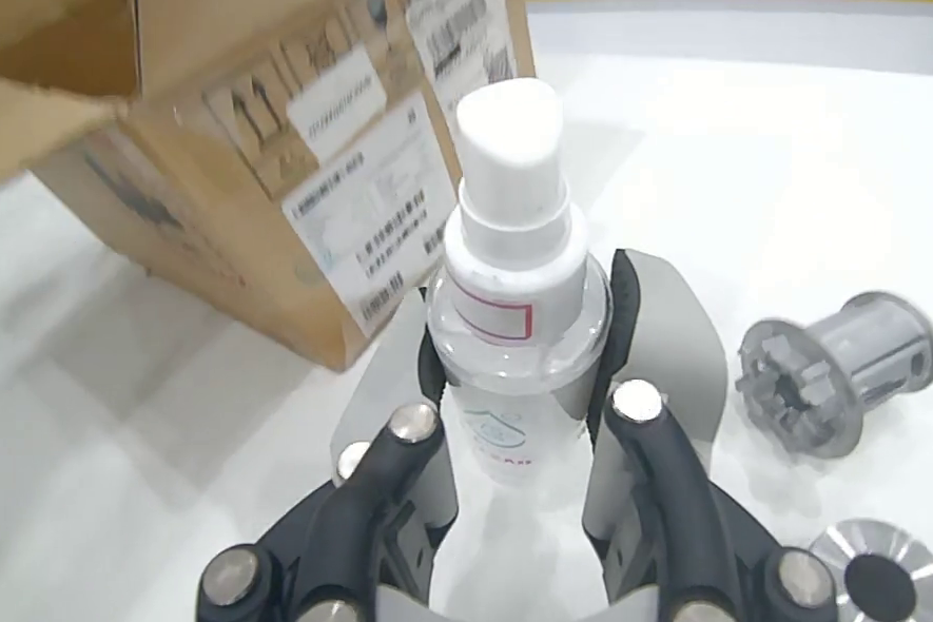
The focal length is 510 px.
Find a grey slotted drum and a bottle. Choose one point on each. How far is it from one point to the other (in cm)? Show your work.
Grey slotted drum: at (834, 373), depth ≈ 18.4 cm
Bottle: at (516, 240), depth ≈ 7.8 cm
Offset across the image ≈ 11.9 cm
Depth offset = 18.4 − 7.8 = 10.6 cm
Total distance = √(offset across the image² + depth offset²) = √(11.9² + 10.6²) = 15.9 cm
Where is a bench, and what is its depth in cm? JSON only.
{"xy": [830, 166], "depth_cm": 33.0}
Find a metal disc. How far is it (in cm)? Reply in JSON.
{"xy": [882, 594], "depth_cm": 13.6}
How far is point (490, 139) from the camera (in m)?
0.068
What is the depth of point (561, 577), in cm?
20.1
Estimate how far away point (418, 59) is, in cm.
25.4
